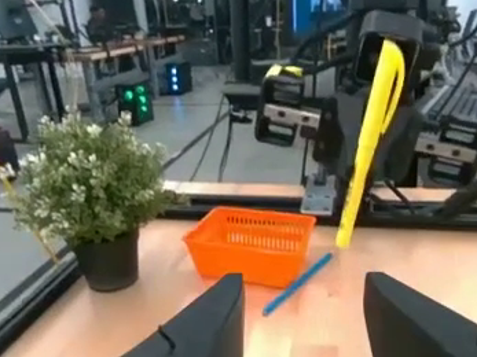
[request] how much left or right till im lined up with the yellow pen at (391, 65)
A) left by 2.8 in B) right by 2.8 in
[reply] B) right by 2.8 in
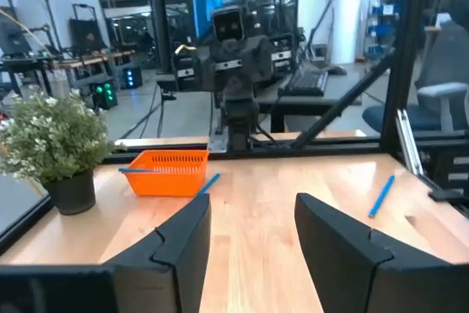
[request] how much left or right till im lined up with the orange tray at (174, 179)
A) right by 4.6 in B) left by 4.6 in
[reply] B) left by 4.6 in
